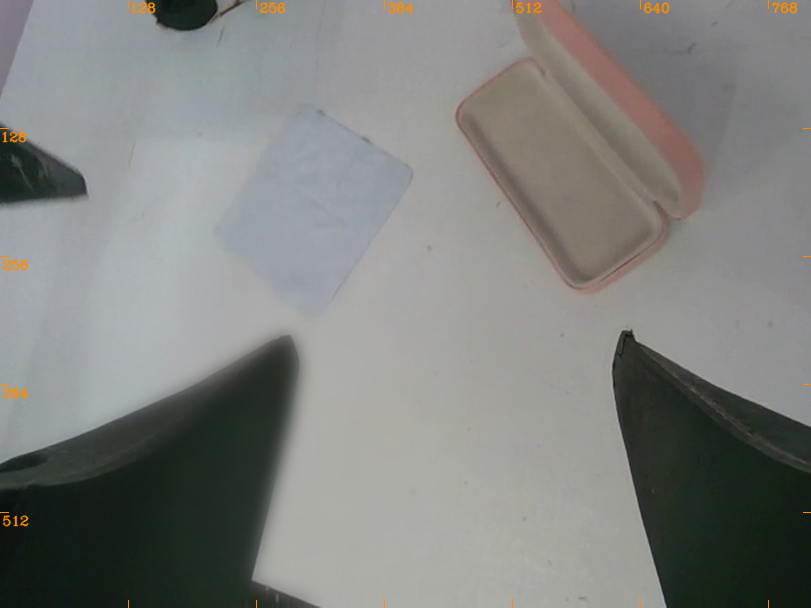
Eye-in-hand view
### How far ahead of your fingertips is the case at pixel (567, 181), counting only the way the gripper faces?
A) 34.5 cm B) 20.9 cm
B

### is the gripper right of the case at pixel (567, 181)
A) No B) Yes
A

